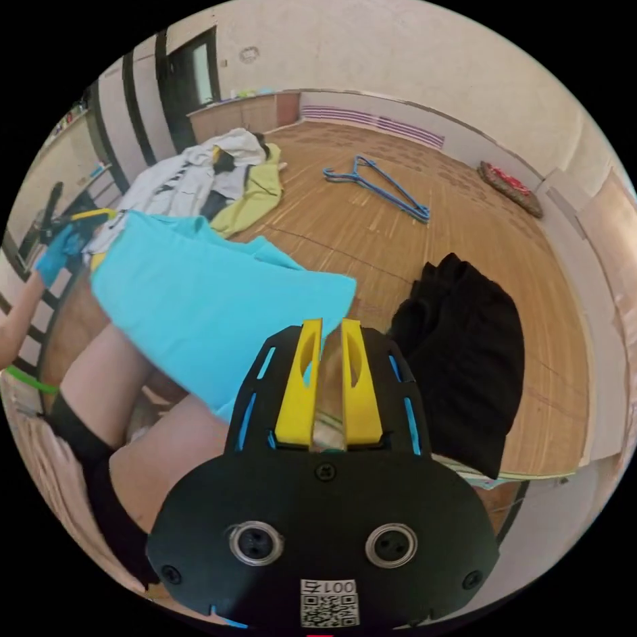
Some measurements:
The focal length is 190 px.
Depth to the spot at pixel column 438, row 409, please.
Answer: ~17.2cm
Camera-wise, the spot at pixel column 452, row 177 or the spot at pixel column 448, row 235, which is closer?
Answer: the spot at pixel column 448, row 235
What is the depth value of the spot at pixel column 251, row 266?
Answer: ~29.9cm
